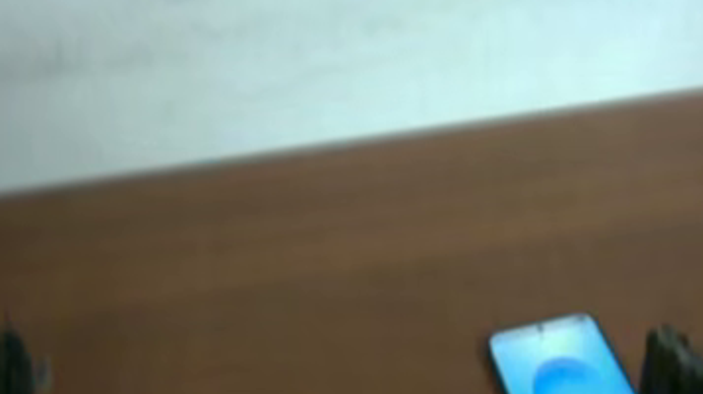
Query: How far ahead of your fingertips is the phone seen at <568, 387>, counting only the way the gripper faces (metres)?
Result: 0.211
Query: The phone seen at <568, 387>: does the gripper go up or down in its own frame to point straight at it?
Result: down
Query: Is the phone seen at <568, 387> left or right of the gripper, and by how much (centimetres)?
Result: 13.4 right
